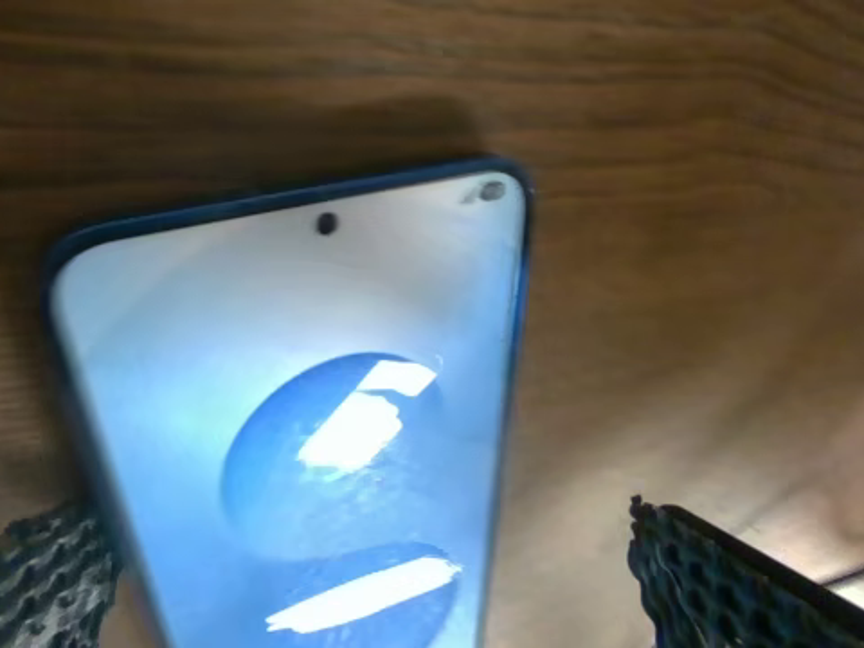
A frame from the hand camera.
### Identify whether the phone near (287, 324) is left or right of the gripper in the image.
Left.

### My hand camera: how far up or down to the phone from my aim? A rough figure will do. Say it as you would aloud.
Up by three centimetres.

